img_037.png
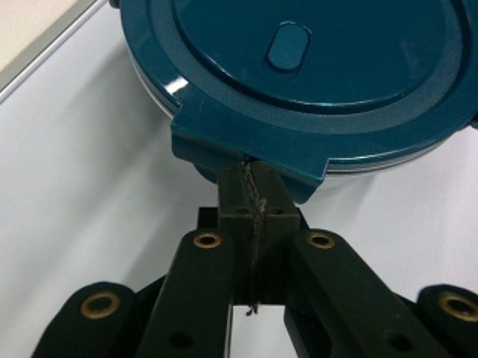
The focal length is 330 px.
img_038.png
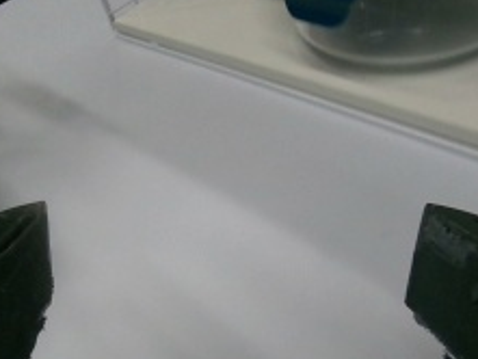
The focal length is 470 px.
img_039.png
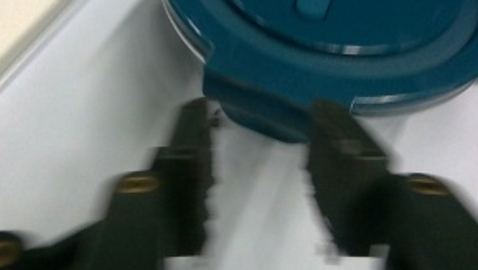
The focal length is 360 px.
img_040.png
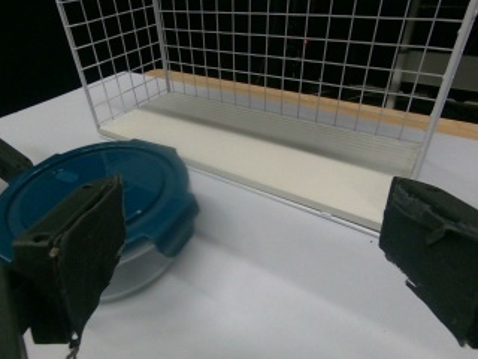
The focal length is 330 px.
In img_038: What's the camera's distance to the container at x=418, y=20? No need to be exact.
0.26 m
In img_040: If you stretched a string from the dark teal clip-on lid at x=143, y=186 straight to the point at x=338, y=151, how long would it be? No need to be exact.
0.24 m
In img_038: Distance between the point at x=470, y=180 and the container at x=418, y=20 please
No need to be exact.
0.09 m
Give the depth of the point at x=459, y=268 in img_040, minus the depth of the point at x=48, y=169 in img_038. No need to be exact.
-0.21 m
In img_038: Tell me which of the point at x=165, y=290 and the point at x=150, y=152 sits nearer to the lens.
the point at x=165, y=290
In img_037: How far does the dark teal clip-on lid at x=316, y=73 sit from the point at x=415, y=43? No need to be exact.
0.04 m
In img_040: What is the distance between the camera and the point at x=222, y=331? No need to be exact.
0.22 m
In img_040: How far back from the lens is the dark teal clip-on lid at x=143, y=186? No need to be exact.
0.24 m
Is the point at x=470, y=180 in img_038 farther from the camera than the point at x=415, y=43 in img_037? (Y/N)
Y
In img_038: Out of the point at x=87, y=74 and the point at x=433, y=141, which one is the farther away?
the point at x=87, y=74
